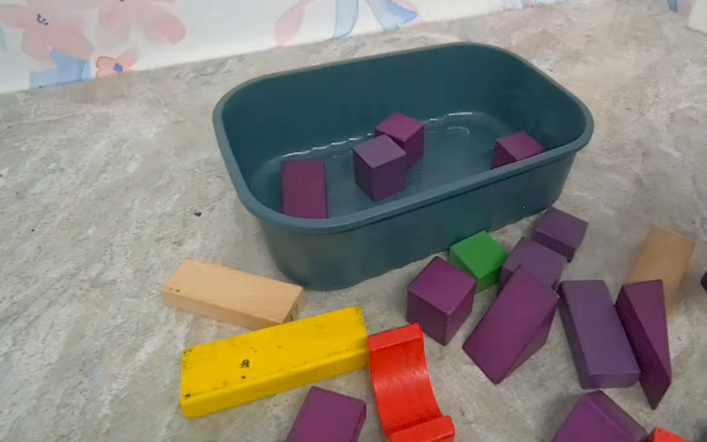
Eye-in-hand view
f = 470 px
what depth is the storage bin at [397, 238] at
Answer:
0.277 meters
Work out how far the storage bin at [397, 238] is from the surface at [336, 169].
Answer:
0.120 meters
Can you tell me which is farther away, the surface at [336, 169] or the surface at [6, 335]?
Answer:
the surface at [336, 169]
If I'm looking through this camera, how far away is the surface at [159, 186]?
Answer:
0.383 meters
